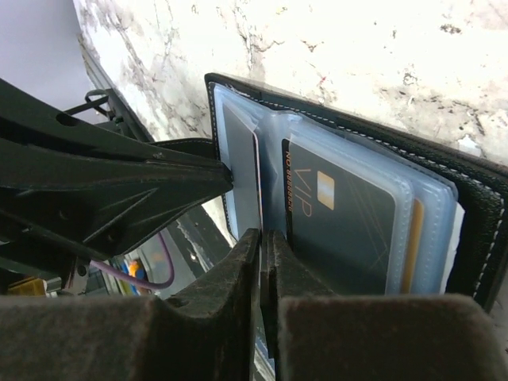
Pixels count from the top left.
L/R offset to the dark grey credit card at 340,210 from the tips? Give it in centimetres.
About 2.6 cm right.
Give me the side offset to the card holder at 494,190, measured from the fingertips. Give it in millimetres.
Roughly 53 mm right for the card holder at 494,190.
